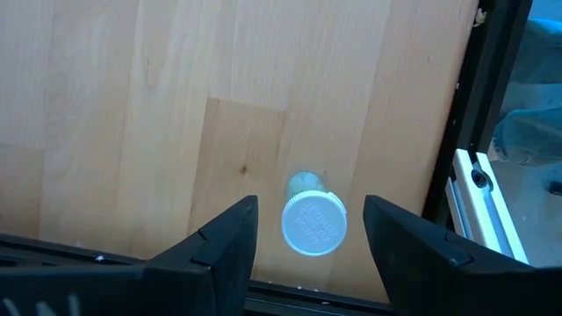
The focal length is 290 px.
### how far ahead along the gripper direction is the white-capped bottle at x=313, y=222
I'd say 0.006 meters.

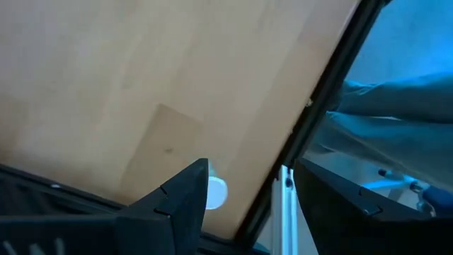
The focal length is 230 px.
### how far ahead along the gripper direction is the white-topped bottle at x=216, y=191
I'd say 0.066 meters.

